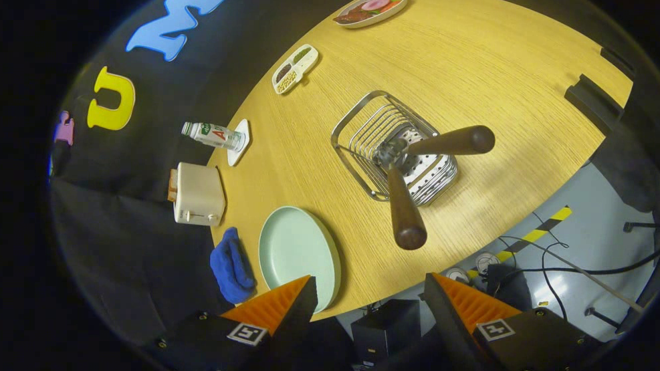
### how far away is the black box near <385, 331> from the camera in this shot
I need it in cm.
Around 60.9 centimetres.

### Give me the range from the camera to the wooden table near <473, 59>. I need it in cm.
About 19.9 centimetres.

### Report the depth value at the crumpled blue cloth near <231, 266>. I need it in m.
Somewhere near 0.442 metres.

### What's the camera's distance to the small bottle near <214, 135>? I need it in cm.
It's 52.6 centimetres away.

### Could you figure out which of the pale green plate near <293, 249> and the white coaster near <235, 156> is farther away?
The white coaster, I'd say.

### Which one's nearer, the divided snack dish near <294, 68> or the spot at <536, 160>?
I'd say the spot at <536, 160>.

